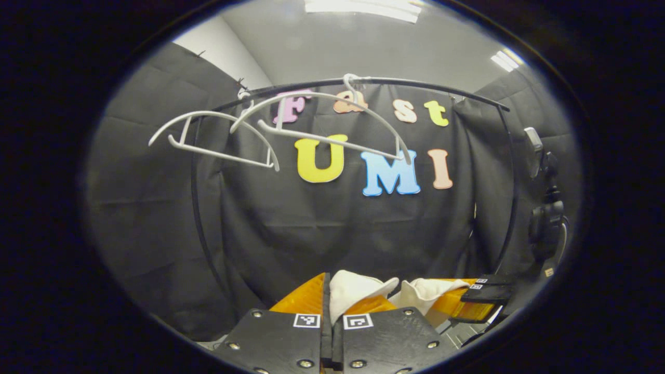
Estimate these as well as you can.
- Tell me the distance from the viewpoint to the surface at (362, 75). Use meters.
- 2.09 m
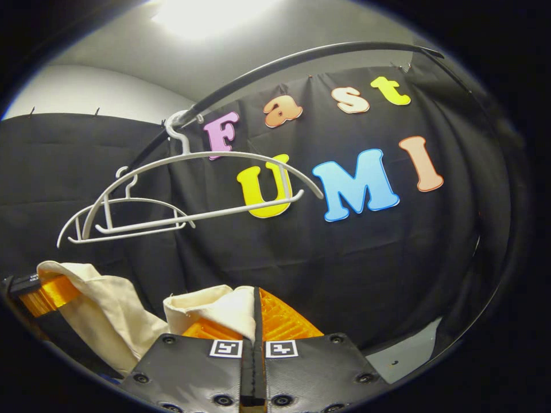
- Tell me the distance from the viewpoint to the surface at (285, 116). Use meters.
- 0.91 m
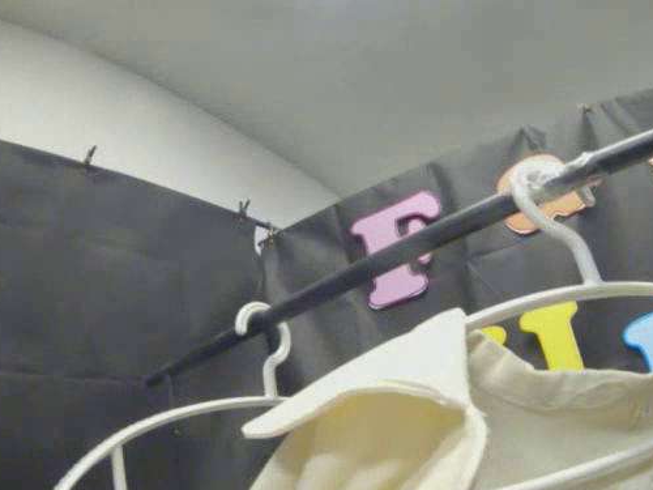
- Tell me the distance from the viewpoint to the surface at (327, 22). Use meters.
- 2.00 m
